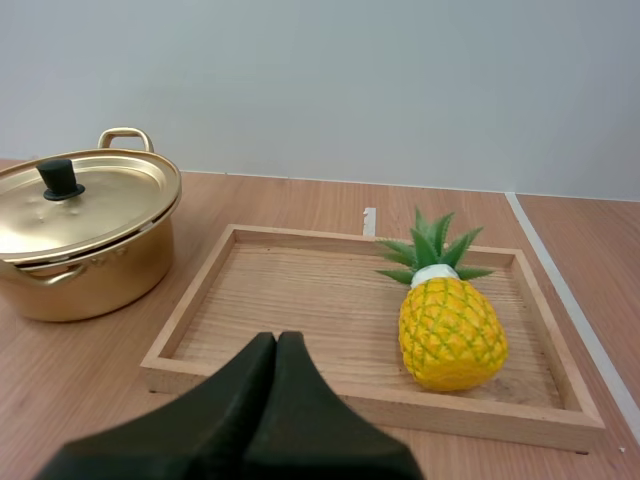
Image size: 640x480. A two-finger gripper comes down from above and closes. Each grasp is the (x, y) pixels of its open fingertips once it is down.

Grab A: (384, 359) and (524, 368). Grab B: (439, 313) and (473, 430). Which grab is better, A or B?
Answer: A

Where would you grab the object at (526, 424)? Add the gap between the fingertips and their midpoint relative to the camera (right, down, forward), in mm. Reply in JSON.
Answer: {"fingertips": [[383, 334], [514, 350]], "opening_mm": 78, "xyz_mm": [76, 59, 232]}

